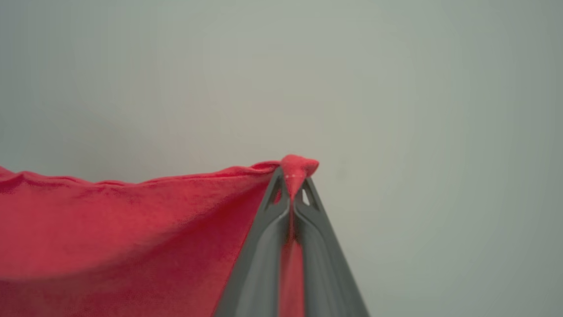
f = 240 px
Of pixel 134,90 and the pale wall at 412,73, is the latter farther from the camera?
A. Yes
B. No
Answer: B. No
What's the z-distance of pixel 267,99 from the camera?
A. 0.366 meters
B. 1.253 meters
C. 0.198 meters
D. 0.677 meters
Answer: A. 0.366 meters
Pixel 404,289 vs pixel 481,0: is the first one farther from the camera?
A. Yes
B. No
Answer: A. Yes
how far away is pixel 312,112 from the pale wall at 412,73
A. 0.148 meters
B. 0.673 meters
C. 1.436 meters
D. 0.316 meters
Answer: A. 0.148 meters
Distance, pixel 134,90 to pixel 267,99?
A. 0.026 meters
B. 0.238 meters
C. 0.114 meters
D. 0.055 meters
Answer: B. 0.238 meters
